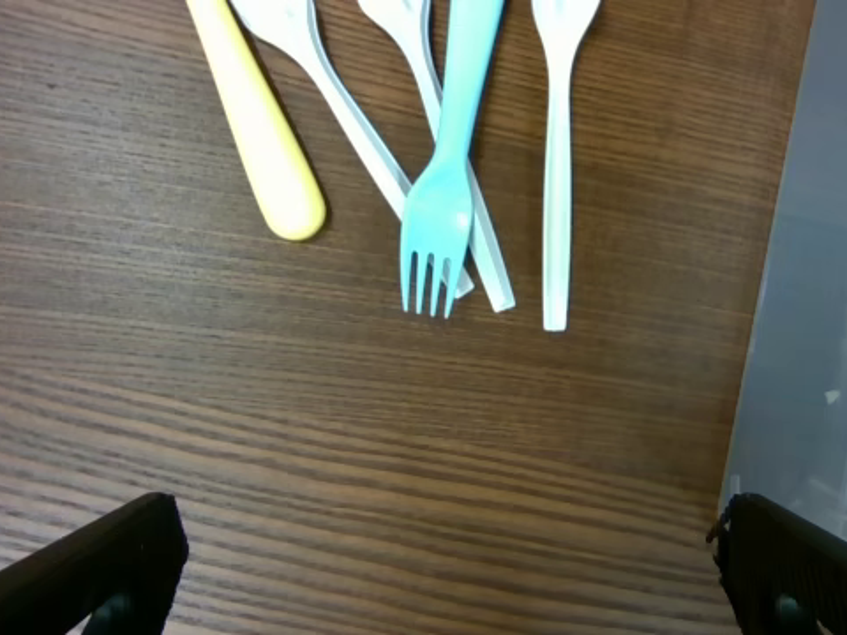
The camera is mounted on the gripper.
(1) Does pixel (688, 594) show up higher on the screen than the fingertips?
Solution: no
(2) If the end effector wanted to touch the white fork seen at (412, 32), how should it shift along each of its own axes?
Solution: 1.6 cm to the left, 7.5 cm up and 16.3 cm forward
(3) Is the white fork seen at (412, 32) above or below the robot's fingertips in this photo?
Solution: above
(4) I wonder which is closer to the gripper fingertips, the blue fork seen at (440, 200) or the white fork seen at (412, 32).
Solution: the blue fork
